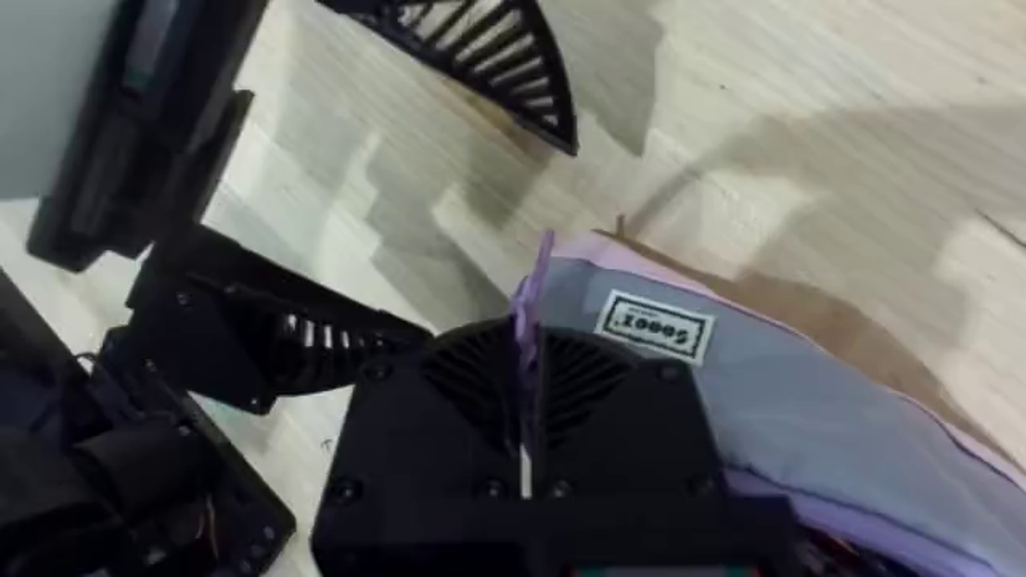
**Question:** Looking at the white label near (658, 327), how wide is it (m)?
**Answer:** Around 0.017 m.

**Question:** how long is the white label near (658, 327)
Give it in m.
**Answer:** Around 0.038 m.

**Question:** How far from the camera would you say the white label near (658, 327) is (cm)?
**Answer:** Around 20.8 cm.

